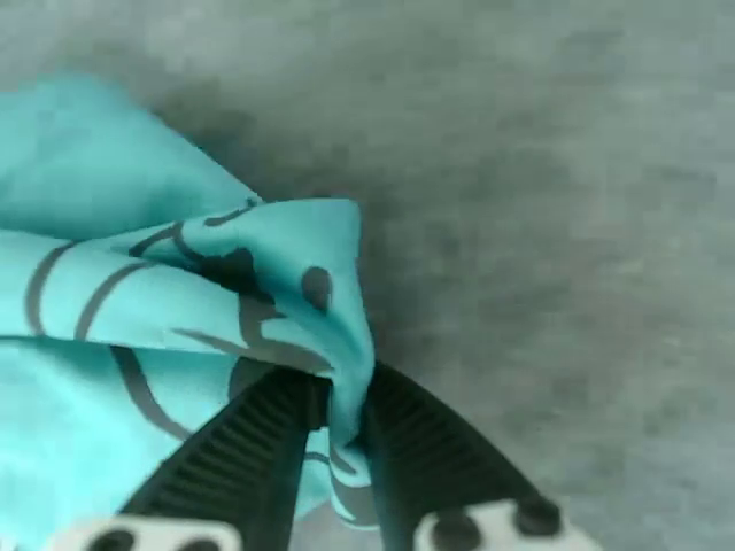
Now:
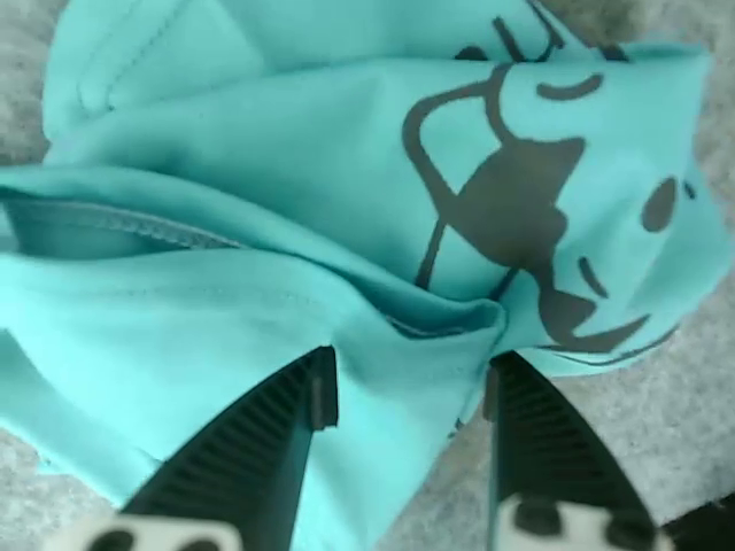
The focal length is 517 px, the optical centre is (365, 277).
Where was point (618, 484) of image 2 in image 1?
on the gripper
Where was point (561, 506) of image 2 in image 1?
on the gripper
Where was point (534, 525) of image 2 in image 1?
on the gripper
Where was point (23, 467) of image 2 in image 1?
hidden
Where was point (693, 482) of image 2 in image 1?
out of view
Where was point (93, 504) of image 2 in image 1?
out of view
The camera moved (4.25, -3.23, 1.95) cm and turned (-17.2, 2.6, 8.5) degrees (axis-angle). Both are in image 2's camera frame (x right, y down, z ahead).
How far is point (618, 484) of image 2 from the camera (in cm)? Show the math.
Same point in image 1: it moves with the camera, so can't triangulate
Estimated depth ≈ 8.3 cm
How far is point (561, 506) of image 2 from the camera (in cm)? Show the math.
Same point in image 1: it moves with the camera, so can't triangulate
Estimated depth ≈ 7.8 cm
